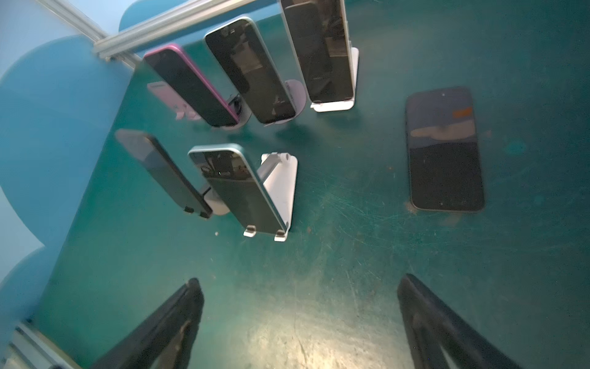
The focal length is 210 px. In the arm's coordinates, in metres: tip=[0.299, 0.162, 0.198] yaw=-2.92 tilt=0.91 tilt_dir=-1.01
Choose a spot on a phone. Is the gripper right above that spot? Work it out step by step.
Phone: pixel (445, 148)
Going straight down, the gripper lands at: (354, 268)
Gap right in the image ≈ 0.122 m
Gap up in the image ≈ 0.125 m
Image right, in the arm's axes = (cos(yaw), sin(yaw)) = (cos(-2.92), sin(-2.92)) = (-0.976, -0.220)
Image up, in the arm's axes = (-sin(yaw), cos(yaw)) = (0.220, -0.976)
Move = gap right × image right + gap up × image up = 0.122 × (-0.976, -0.220) + 0.125 × (0.220, -0.976) = (-0.092, -0.149) m
Goal = tip + move = (0.299, 0.162) + (-0.092, -0.149) = (0.207, 0.013) m
Distance to move = √((-0.092)² + (-0.149)²) = 0.175 m
Lined up (within 0.02 m)? 0.175 ≥ 0.02, so no
